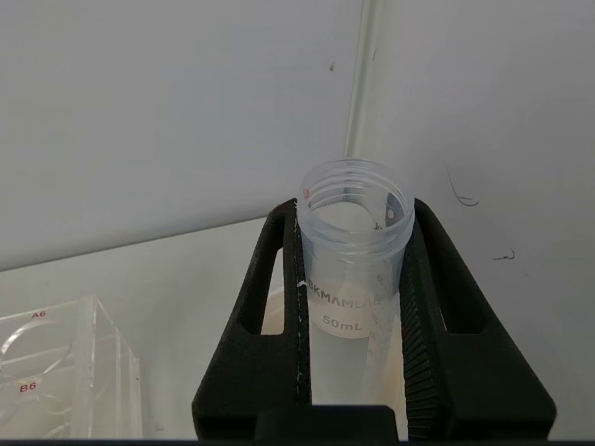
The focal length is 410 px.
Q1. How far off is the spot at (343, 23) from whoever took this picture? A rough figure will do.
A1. Looking through the camera, the spot at (343, 23) is about 257 mm away.

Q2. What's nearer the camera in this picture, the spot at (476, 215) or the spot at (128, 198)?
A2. Between the spot at (128, 198) and the spot at (476, 215), the nearer to the camera turns out to be the spot at (476, 215).

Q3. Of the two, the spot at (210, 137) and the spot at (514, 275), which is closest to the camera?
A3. Depth-wise, of the spot at (210, 137) and the spot at (514, 275), the nearer is the spot at (514, 275).

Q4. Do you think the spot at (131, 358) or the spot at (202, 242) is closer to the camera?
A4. Between the spot at (131, 358) and the spot at (202, 242), the lens is nearest to the spot at (131, 358).

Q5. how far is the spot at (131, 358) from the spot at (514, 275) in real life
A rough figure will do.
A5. Measured in 3D, the distance from the spot at (514, 275) to the spot at (131, 358) is 222 mm.

